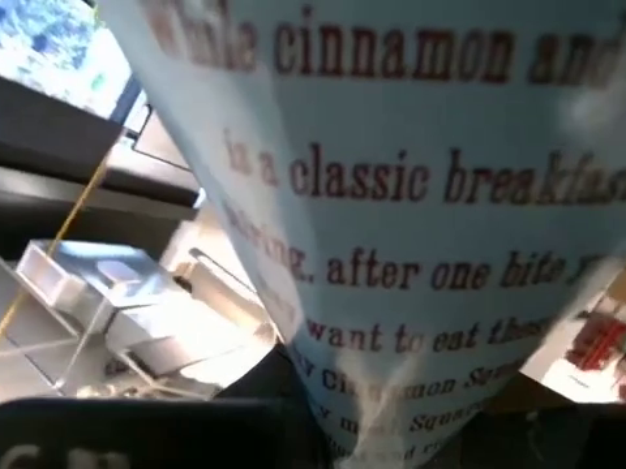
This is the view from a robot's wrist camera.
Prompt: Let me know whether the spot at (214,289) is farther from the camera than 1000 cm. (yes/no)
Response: No

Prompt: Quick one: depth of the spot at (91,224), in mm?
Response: 4132 mm

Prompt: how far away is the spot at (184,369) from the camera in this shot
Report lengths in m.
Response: 3.194 m

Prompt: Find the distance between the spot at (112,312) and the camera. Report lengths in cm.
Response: 343.4 cm

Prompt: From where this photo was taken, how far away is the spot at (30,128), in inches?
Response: 128.4 in

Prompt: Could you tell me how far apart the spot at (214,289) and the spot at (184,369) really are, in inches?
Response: 45.5 in

